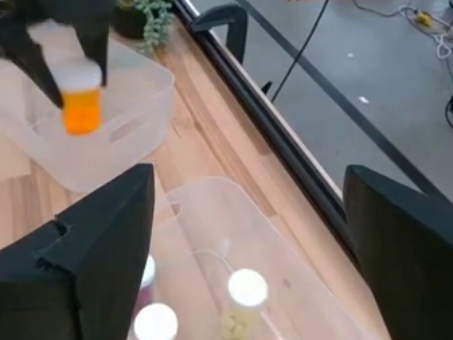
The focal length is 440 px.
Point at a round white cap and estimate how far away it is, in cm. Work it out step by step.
Position in the image: (248, 284)
Edge pixels: (229, 288), (266, 288)
Span in pixels = 266 - 229 = 37 px
True span ≈ 2.5 cm
Depth = focal length * true span / span in pixels = 440 * 2.5 / 37 = 29.7 cm
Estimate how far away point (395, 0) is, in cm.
302.5
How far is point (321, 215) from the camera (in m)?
0.429
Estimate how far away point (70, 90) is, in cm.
38.3
